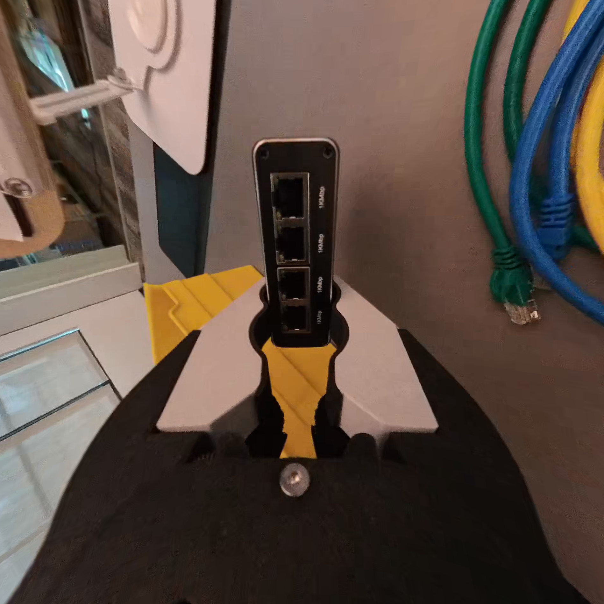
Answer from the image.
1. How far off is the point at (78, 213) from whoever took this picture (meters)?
2.856 m
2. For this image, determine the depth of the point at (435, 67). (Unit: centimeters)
11.9 cm
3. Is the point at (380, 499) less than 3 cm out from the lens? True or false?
false
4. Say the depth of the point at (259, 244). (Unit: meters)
0.251 m
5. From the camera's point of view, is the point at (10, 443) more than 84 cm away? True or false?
true
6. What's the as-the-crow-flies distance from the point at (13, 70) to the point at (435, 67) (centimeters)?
21.9 cm
